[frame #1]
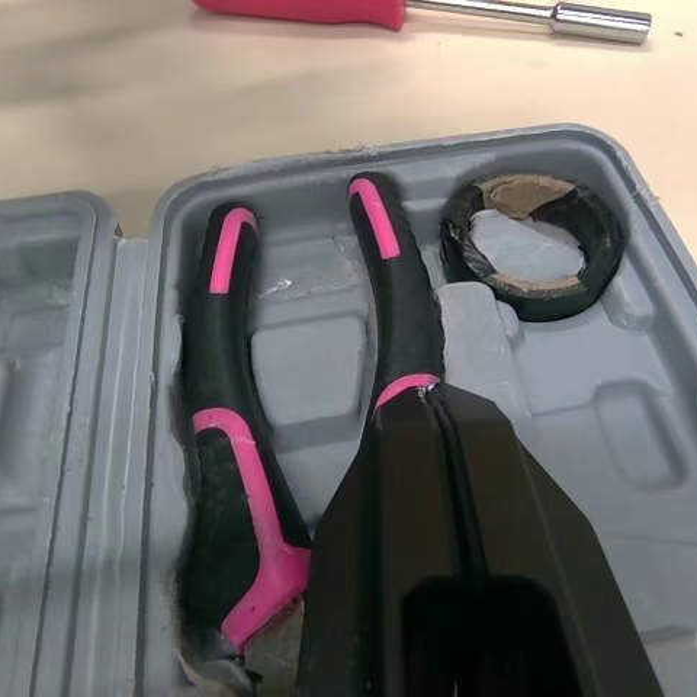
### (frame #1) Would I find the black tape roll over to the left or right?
right

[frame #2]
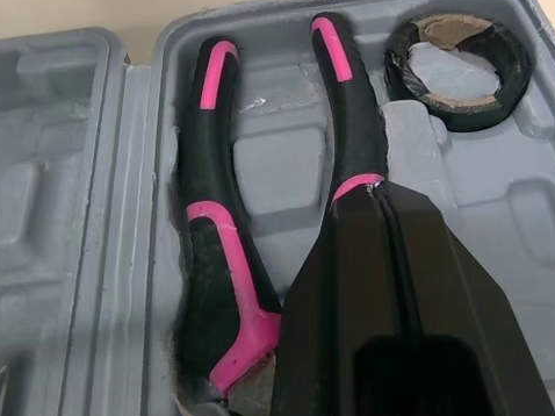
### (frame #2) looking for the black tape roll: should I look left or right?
right

